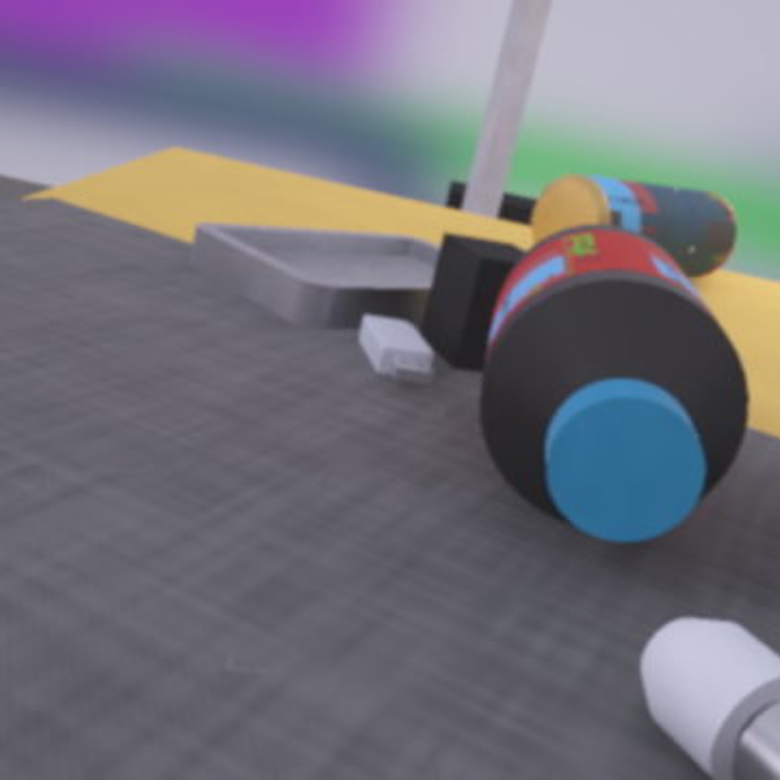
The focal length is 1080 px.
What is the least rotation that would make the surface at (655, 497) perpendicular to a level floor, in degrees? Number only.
0
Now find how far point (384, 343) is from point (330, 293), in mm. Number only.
41
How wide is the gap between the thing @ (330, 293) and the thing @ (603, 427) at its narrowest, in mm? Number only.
59
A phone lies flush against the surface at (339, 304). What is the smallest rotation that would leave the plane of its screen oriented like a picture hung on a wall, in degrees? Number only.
0
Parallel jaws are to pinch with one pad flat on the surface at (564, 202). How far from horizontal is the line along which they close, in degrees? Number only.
0
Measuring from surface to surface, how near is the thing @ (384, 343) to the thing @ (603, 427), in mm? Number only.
19
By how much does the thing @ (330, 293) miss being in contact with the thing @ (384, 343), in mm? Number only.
10
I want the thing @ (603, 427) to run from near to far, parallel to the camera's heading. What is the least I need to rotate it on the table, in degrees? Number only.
4
